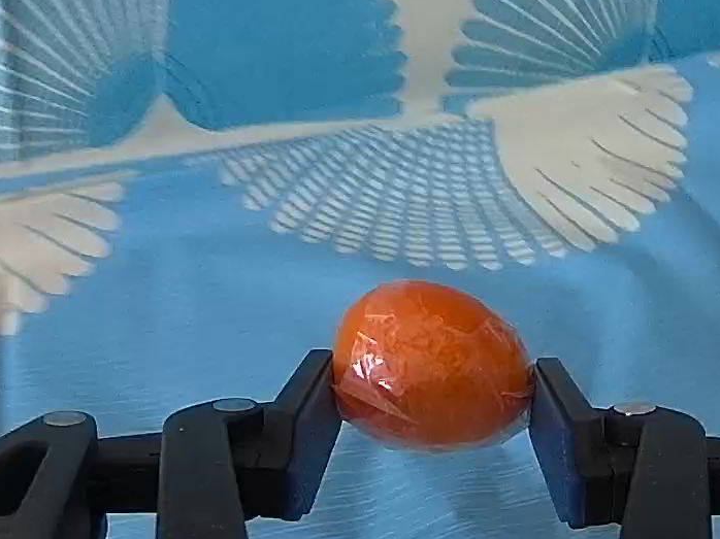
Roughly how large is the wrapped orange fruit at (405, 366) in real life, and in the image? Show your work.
Real size ≈ 3.6 cm
Edge pixels: (331, 366), (533, 366)
Apparent size = 533 − 331 = 202 px
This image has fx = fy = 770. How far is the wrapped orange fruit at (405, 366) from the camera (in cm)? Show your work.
Depth = focal length × real size / apparent size = 770 × 3.6 / 202 = 13.7 cm
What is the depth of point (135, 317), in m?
0.281
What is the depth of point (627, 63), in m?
0.477
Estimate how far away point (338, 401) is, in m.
0.131
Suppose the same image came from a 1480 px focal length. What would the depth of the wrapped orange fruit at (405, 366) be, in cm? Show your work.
Depth = focal length × real size / apparent size = 1480 × 3.6 / 202 = 26.4 cm
